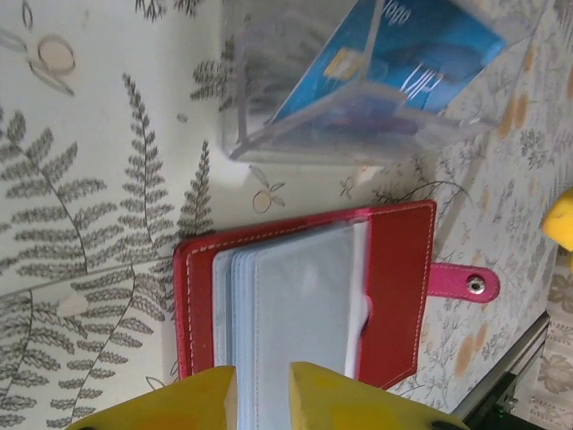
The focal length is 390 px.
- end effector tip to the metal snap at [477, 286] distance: 18.1cm
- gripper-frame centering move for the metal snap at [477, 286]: right 12.6cm / down 5.0cm
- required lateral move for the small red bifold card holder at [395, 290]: right
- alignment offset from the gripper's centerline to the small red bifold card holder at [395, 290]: right 7.0cm / down 3.9cm
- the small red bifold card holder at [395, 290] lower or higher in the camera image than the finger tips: higher
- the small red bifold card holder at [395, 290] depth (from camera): 20.0cm
